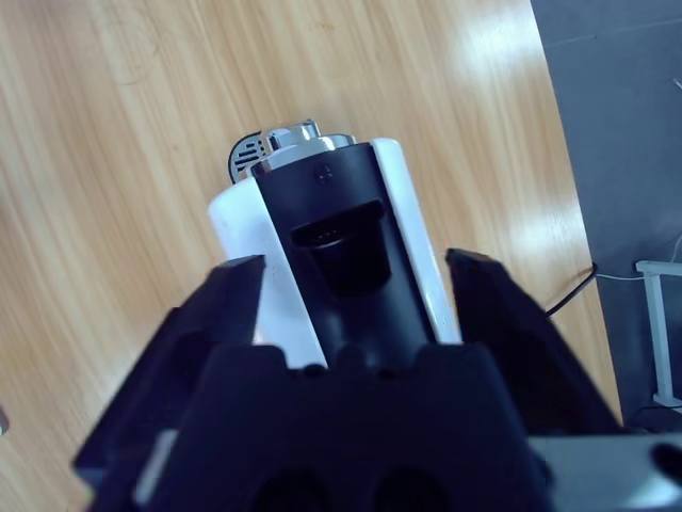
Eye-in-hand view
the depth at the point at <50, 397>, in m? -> Depth: 0.291 m.
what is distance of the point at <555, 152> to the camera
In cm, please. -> Estimated at 40.1 cm.
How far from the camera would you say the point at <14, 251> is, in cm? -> 27.5 cm or so.
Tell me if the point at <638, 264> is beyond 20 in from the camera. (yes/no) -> Yes
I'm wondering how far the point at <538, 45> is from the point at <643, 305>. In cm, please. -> It's about 163.5 cm.
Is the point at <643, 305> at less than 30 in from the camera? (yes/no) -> No
